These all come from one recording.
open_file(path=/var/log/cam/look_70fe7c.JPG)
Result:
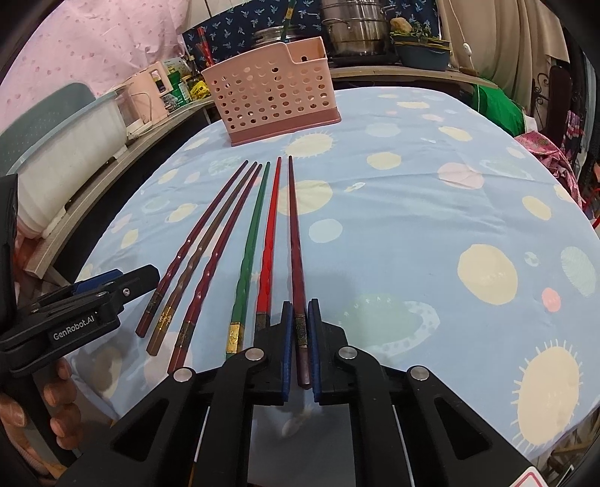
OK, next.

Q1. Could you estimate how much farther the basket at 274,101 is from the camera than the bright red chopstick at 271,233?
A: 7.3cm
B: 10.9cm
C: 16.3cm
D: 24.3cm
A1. B

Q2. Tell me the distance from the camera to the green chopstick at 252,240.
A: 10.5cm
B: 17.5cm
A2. B

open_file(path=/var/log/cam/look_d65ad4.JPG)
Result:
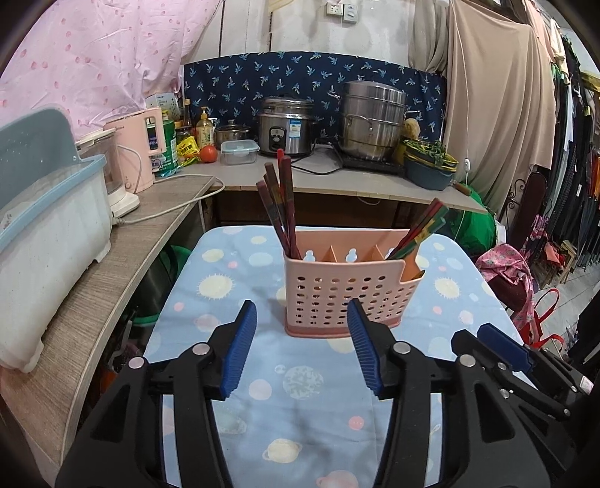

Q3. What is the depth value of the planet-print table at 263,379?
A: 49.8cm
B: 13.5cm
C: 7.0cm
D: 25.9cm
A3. D

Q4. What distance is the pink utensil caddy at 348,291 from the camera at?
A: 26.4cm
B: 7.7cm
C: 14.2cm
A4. A

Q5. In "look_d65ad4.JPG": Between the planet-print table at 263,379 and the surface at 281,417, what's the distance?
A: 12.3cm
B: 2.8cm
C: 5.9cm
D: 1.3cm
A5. C

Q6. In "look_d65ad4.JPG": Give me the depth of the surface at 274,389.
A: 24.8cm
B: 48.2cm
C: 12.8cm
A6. A

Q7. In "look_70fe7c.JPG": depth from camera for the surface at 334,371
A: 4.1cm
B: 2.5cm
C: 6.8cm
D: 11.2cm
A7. C

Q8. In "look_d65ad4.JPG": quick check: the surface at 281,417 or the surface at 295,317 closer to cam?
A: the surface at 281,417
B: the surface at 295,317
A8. A

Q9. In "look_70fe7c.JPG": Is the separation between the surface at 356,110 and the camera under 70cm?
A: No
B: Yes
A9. B

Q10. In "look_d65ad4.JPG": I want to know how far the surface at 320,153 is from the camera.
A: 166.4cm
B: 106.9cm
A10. B

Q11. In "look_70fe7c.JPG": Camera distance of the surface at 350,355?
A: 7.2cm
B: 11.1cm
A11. A

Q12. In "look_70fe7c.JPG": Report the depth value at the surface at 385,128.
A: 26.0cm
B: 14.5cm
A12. A

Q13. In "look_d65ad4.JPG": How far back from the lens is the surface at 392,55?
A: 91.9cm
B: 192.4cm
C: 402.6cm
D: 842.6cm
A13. A

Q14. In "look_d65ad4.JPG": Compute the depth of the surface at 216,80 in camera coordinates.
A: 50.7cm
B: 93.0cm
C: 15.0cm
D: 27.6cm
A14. B

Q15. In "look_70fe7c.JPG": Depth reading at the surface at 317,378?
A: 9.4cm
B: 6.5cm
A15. B

